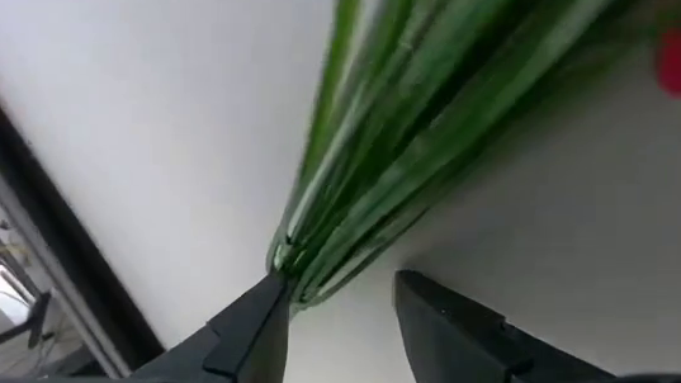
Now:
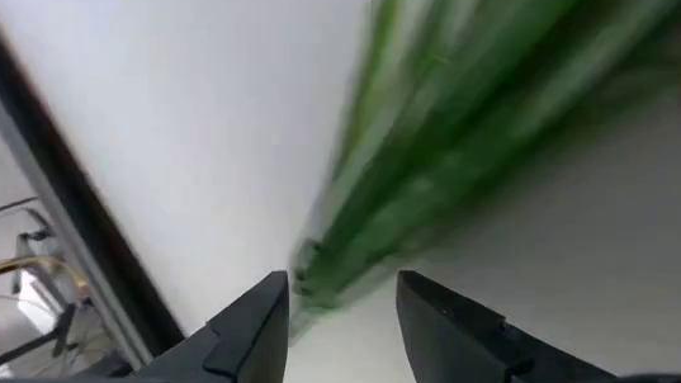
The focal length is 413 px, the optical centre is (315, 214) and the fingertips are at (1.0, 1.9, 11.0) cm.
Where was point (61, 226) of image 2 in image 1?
[15, 218]
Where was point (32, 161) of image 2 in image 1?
out of view
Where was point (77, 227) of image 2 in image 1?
[34, 220]
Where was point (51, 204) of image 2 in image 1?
[3, 196]
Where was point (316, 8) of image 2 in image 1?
out of view
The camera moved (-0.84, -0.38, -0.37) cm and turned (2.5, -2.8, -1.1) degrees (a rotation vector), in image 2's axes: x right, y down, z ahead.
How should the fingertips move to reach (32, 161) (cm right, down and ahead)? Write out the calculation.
Match in image 1: out of view, so can't triangulate
Depth by eye ~ 19.9 cm
Right of the camera ~ -13.8 cm
Down from the camera ~ -2.6 cm
Offset = (right, down, depth) - fingertips = (-13.8, -2.6, 19.9) - (1.0, 1.9, 11.0) = (-14.8, -4.5, 8.9) cm
Between the fingers? no
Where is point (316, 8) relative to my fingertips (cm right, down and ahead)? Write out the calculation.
Match in image 1: out of view, so can't triangulate
Depth by eye ~ 10.1 cm
Right of the camera = (x - centre x) * depth / focal length = (316 - 315) * 10.1 / 413 = 0.0 cm
Down from the camera = (y - centre y) * depth / focal length = (8 - 214) * 10.1 / 413 = -5.0 cm
Offset = (right, down, depth) - fingertips = (0.0, -5.0, 10.1) - (1.0, 1.9, 11.0) = (-1.0, -6.9, -0.9) cm
Between the fingers? no
